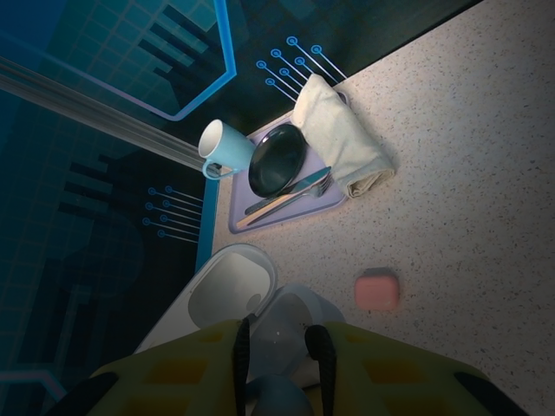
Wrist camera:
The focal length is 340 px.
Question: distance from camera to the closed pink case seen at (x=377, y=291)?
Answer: 426 millimeters

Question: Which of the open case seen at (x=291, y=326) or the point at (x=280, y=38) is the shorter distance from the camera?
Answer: the open case seen at (x=291, y=326)

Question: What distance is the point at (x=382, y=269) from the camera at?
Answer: 452 millimeters

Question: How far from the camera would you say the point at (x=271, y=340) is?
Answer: 99 millimeters

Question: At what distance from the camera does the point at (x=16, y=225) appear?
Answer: 588 millimeters

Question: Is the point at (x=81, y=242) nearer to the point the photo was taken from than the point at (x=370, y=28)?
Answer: no

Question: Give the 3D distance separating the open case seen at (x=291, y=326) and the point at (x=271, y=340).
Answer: 7 millimeters

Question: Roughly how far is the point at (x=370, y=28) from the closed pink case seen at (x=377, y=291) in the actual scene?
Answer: 394 millimeters

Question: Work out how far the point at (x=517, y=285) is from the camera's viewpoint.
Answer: 341 millimeters

